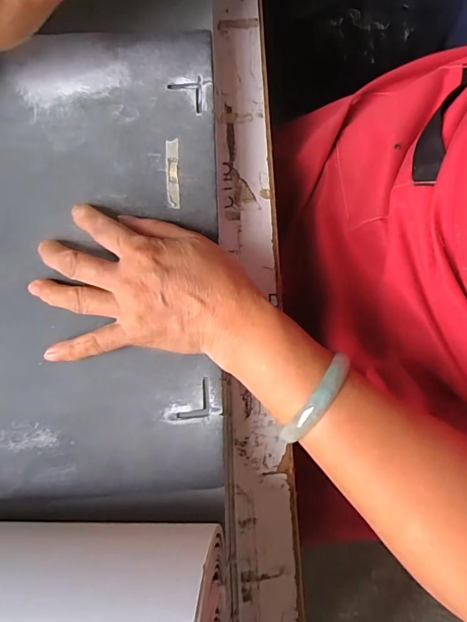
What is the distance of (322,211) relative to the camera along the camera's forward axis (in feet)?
1.311

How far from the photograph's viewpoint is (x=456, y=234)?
27.7 centimetres

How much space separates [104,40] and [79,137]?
86 millimetres

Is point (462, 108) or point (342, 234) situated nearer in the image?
point (462, 108)

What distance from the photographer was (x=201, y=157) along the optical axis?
315 millimetres

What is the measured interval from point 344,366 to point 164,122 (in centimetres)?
23.3

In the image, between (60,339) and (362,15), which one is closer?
(60,339)

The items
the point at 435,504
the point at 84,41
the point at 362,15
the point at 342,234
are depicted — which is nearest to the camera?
the point at 435,504

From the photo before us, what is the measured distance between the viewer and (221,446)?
1.008 feet

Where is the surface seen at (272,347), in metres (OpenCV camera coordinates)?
(0.027, 0.020, 0.263)

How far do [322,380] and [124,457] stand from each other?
0.512 feet

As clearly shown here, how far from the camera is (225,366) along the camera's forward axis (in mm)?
280

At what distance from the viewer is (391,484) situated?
23.7 cm

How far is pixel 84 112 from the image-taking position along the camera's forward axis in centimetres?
31.9

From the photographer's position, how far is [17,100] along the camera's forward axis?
326 millimetres

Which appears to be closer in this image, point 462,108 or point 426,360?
point 462,108

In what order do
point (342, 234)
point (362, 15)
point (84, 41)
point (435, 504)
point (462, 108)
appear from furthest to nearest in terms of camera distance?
point (362, 15)
point (342, 234)
point (84, 41)
point (462, 108)
point (435, 504)

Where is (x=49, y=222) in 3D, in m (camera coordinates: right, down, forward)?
(-0.137, -0.072, 0.324)

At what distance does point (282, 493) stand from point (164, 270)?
20.4 cm

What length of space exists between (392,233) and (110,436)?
269 millimetres

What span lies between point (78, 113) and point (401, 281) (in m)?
0.296

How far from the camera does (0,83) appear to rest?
0.327 m

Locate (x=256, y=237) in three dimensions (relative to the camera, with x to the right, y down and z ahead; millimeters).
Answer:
(23, -67, 350)
